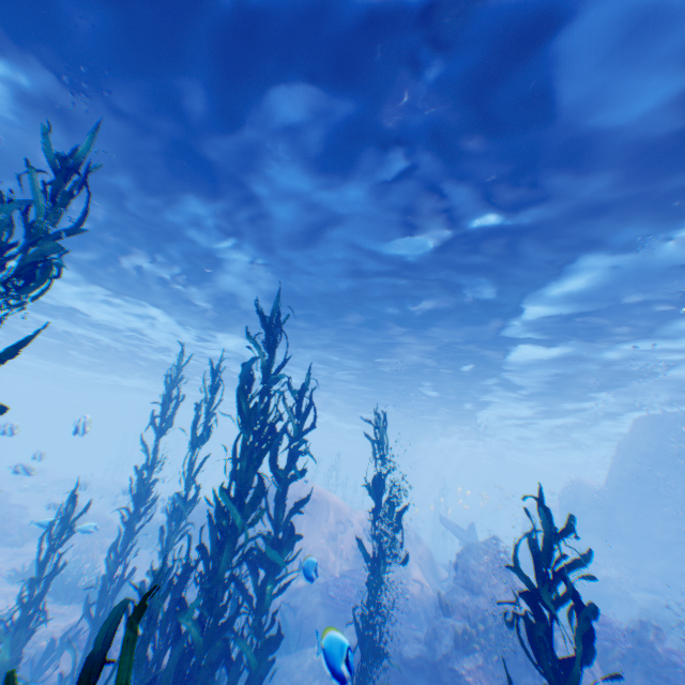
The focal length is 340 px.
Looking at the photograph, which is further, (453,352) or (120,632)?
(453,352)

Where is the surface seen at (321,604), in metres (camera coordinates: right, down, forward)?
(-0.81, 10.20, 13.35)

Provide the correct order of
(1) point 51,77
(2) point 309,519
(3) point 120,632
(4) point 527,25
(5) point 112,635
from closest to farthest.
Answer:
(5) point 112,635 < (4) point 527,25 < (1) point 51,77 < (3) point 120,632 < (2) point 309,519

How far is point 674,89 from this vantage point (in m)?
5.68

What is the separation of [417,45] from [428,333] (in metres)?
11.6

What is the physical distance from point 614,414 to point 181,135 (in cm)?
2956

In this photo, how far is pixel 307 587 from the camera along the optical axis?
558 inches

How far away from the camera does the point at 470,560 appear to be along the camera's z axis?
11.7 meters

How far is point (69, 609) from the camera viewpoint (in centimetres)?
1185

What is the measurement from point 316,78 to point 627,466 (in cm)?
2822

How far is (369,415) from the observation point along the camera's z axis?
39.0 metres

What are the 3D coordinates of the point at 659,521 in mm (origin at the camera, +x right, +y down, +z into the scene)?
(19197, 10845, 20719)

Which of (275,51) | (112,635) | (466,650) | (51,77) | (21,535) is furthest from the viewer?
(21,535)

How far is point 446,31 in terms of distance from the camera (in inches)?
213

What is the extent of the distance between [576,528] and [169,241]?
31.8 metres

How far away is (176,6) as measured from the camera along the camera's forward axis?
5648mm

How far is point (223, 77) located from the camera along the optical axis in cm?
659

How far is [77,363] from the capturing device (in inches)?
1410

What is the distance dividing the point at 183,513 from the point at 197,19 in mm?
9484

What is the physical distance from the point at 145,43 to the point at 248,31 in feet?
6.73

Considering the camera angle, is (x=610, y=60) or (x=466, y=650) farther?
(x=466, y=650)

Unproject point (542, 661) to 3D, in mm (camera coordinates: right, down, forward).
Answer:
(2032, 3252, 3486)

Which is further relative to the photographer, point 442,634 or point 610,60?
point 442,634
